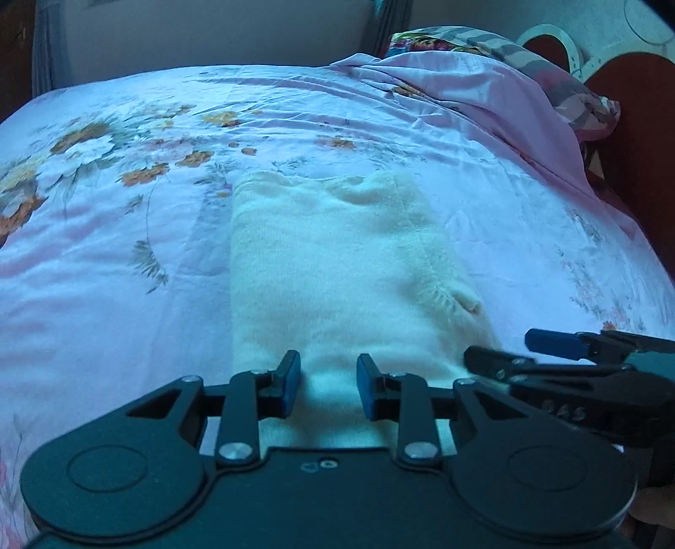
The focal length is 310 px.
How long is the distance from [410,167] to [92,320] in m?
0.411

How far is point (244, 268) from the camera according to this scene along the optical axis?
0.209 m

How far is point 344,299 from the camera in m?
0.203

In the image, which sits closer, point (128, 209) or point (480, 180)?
point (128, 209)

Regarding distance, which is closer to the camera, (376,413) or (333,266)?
(376,413)

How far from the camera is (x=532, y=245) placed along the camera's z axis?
1.160 ft

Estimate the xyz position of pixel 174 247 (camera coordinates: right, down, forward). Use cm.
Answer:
(-12.8, -3.2, 23.6)

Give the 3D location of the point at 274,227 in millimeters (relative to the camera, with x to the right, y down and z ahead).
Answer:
(-44, -46, 240)

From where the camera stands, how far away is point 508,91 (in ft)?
1.770

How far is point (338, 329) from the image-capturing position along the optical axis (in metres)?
0.181

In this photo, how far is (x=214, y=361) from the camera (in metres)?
0.179

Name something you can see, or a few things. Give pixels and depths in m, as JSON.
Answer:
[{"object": "floral bedsheet", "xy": [127, 254], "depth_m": 0.219}, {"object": "small garment", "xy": [338, 270], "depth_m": 0.222}]

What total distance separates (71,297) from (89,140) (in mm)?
365

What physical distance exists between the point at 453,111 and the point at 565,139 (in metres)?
0.307

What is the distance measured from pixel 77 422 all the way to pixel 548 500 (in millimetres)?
211

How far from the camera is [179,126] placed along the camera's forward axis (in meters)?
0.410

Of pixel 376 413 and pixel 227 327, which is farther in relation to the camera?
pixel 227 327

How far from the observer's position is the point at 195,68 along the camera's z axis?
2.566 ft
